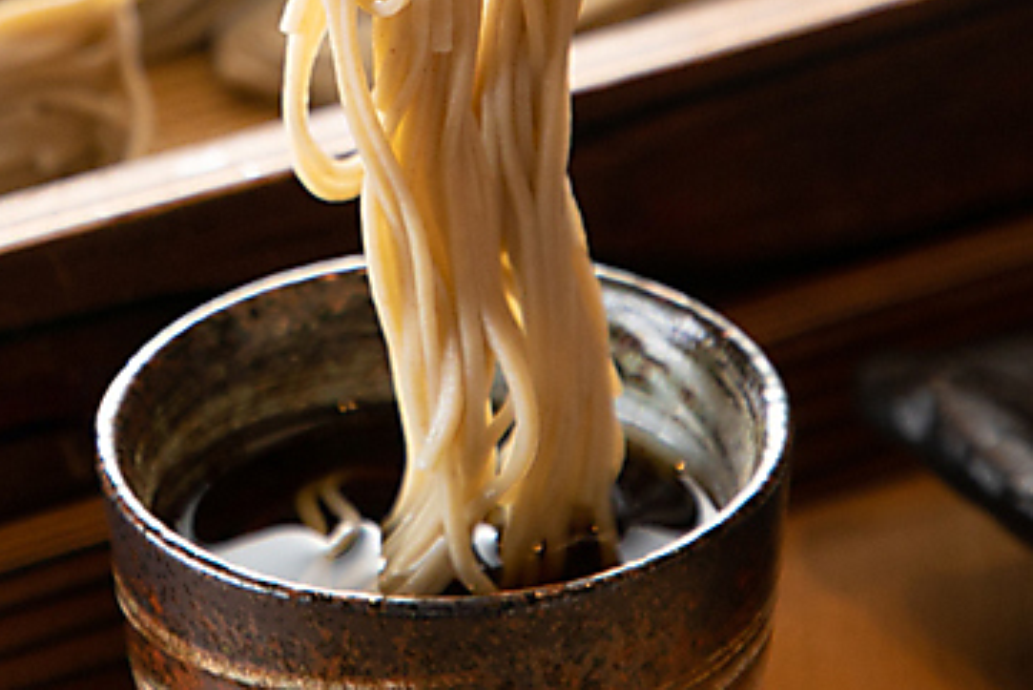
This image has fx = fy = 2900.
For the log: distance between the bundle of noodles seen at (464, 70) and the rim of ceramic cup seen at (450, 599), in mm? Reply in plain English.

A string stretched from the bundle of noodles seen at (464, 70) to the rim of ceramic cup seen at (450, 599) would measure 63mm.

Along the viewing direction, how far away is the rim of ceramic cup seen at (450, 599), in mm? Reply in plain English.

The photo places the rim of ceramic cup seen at (450, 599) at a depth of 326mm.

At what distance from the camera does the bundle of noodles seen at (464, 70) appear, in mm? Reply in plain English.

Measured from the camera, the bundle of noodles seen at (464, 70) is 348mm away.

How far is the point at (47, 345) from me, looking through this camera, in mm? Reply in plain English.

The estimated depth of the point at (47, 345) from the camera is 408mm.

What is the distance between the camera and the point at (897, 61), in mm? Reply in plain English.

The point at (897, 61) appears at a camera distance of 449mm.

So how far away from us is the point at (78, 336) in this picture, in mm? Reply in plain English.

The distance between the camera and the point at (78, 336) comes out to 409mm.

How much distance separates the camera from the point at (1014, 7), in mm? Reply in plain English.

The distance between the lens and the point at (1014, 7) is 453mm.

